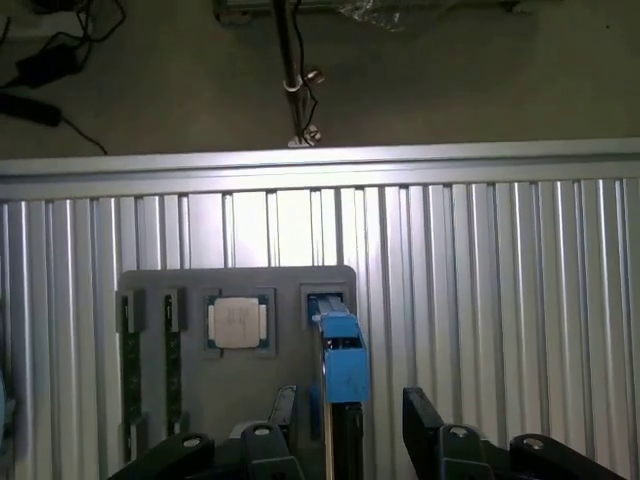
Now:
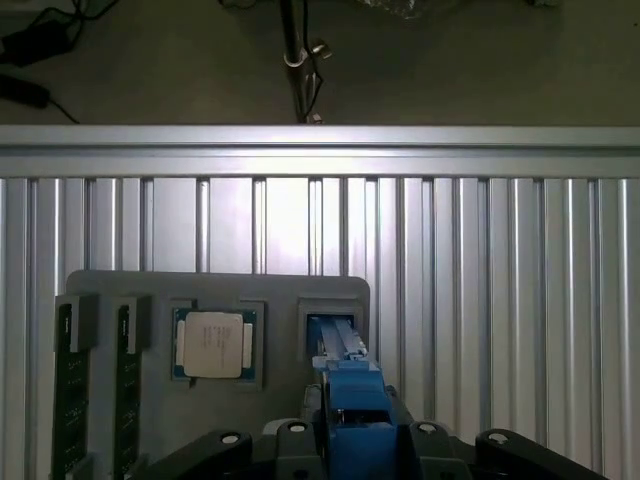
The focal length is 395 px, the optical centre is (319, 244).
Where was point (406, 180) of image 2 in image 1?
[386, 188]
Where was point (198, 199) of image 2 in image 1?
[223, 209]
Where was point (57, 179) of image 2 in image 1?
[113, 198]
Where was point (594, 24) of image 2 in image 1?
[569, 30]
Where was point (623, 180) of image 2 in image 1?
[560, 183]
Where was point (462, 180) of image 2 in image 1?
[431, 187]
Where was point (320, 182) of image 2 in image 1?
[319, 192]
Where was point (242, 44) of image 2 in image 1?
[240, 60]
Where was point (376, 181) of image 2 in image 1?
[363, 190]
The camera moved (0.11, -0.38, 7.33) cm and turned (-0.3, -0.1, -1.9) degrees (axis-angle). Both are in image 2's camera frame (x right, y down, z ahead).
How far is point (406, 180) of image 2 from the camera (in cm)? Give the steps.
Same point in image 1: (386, 188)
Lens distortion: small
With the camera's turn undone = (386, 188) rotated by (0.3, 0.1, 1.9) degrees = (389, 188)
Parallax in x = 389 - 406 = -17 px
Pixels from centre = 389 - 319 = 70 px
Depth = (focal length × move right - pixels from centre × move ahead) / parallax = (395 × 0.11 - 70 × 7.33) / (-17) = (43.45 - 513.1) / (-17) = -469.65 / (-17) = 27.6 cm
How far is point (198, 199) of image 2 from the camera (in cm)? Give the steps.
Same point in image 1: (223, 209)
Lens distortion: small
With the camera's turn undone = (223, 209) rotated by (0.3, 0.1, 1.9) degrees = (225, 204)
Parallax in x = 225 - 198 = 27 px
Pixels from centre = 225 - 319 = -94 px
Depth = (focal length × move right - pixels from centre × move ahead) / parallax = (395 × 0.11 - (-94) × 7.33) / 27 = (43.45 - (-689.02)) / 27 = 732.47 / 27 = 27.1 cm
